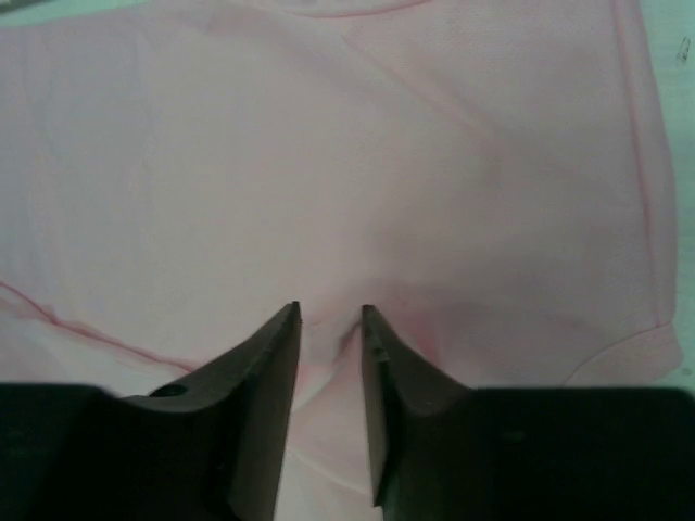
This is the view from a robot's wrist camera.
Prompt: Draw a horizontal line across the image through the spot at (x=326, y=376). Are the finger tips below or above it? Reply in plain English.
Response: In the image, the finger tips are above the spot at (x=326, y=376).

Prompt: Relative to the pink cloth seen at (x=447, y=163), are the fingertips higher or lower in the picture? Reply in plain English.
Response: In the picture, the fingertips appear lower than the pink cloth seen at (x=447, y=163).

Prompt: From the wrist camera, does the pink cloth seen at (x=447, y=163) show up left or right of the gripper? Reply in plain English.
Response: Right, I think.

